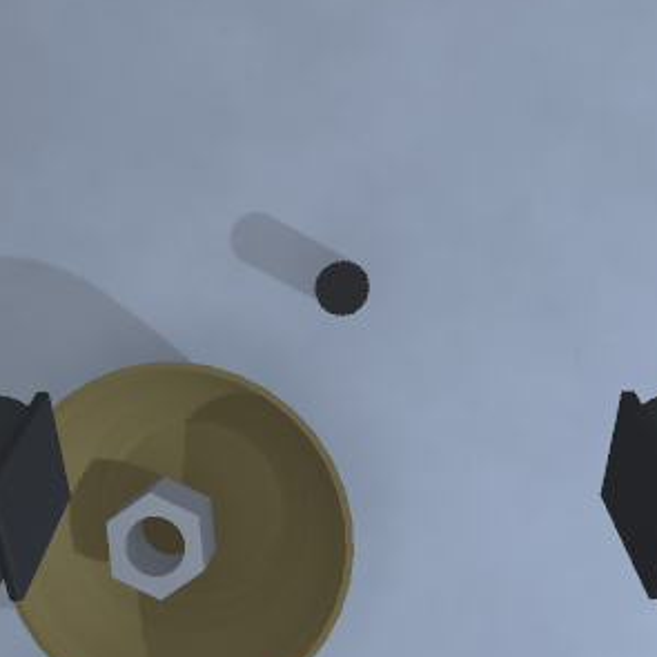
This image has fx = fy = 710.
Question: The nut relative to the end effector axis, up/down, as seen from the wrist camera?
A. 17 cm down
B. 17 cm up
Answer: A

Question: In the image from the wrist camera, what shift lines the gripper up on the bowl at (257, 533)?
A. 3 cm to the right and 17 cm up
B. 3 cm to the left and 17 cm down
C. 3 cm to the left and 17 cm up
D. 3 cm to the right and 17 cm down
Answer: B

Question: Tell me how far the end effector's fingertips are from the cap.
A. 18 cm
B. 27 cm
Answer: A

Question: Fingertips: closer than 20 cm to the surface at (121, 640)?
A. Yes
B. No
Answer: B

Question: need to line the fingers up with the nut, which way, left or right?
A. right
B. left
Answer: B

